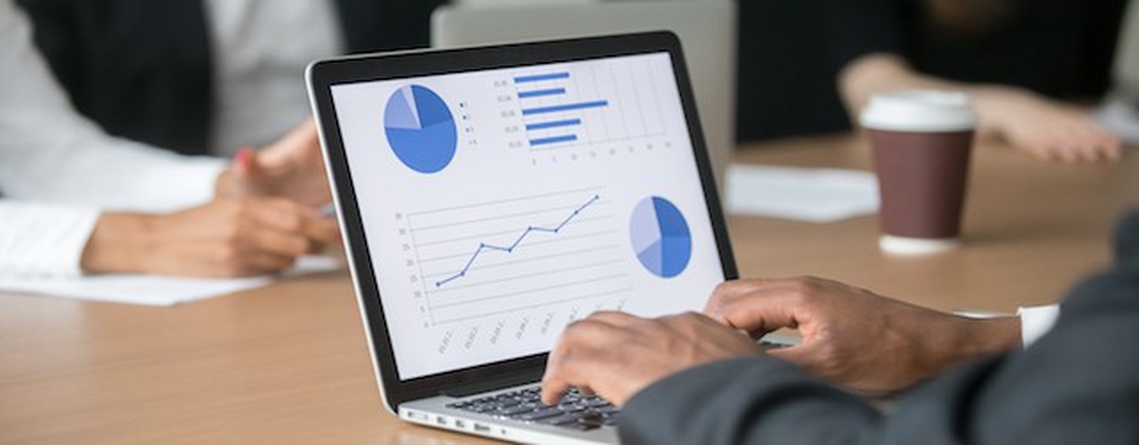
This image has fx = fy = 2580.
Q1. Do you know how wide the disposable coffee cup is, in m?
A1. Approximately 0.07 meters

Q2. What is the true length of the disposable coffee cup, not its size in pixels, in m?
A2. Approximately 0.13 meters

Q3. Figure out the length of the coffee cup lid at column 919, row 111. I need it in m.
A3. Approximately 0.09 meters

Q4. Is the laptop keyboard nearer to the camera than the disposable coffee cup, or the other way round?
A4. The laptop keyboard

